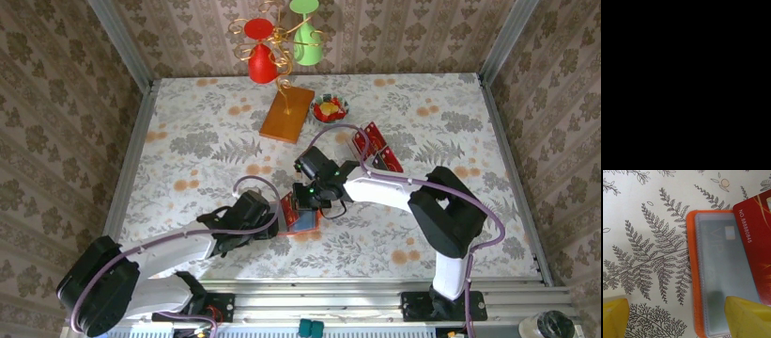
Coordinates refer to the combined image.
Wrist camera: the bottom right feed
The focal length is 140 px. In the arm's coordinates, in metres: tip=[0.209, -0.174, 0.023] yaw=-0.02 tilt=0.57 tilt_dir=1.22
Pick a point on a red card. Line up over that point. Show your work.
Red card: pixel (767, 243)
Where the gripper would land: (673, 300)
Error right in the image ≈ 0.065 m
Error up in the image ≈ 0.041 m
Image right, in the arm's axes = (cos(yaw), sin(yaw)) = (cos(-0.02), sin(-0.02)) = (1.000, -0.020)
Image up, in the arm's axes = (-sin(yaw), cos(yaw)) = (0.020, 1.000)
Move = error right · image right + error up · image up = 0.065 · (1.000, -0.020) + 0.041 · (0.020, 1.000) = (0.066, 0.040) m
New position = tip + move = (0.209, -0.174) + (0.066, 0.040) = (0.275, -0.134) m
Length of the move = √(0.066² + 0.040²) = 0.077 m
Lined up to begin with (within 0.02 m)? 0.077 ≥ 0.02, so no
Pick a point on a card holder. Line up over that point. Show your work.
Card holder: pixel (722, 275)
Where the gripper would land: (673, 300)
Error right in the image ≈ 0.038 m
Error up in the image ≈ 0.019 m
Image right, in the arm's axes = (cos(yaw), sin(yaw)) = (cos(-0.02), sin(-0.02)) = (1.000, -0.020)
Image up, in the arm's axes = (-sin(yaw), cos(yaw)) = (0.020, 1.000)
Move = error right · image right + error up · image up = 0.038 · (1.000, -0.020) + 0.019 · (0.020, 1.000) = (0.038, 0.018) m
New position = tip + move = (0.209, -0.174) + (0.038, 0.018) = (0.247, -0.156) m
Length of the move = √(0.038² + 0.018²) = 0.042 m
Lined up to begin with (within 0.02 m)? 0.042 ≥ 0.02, so no
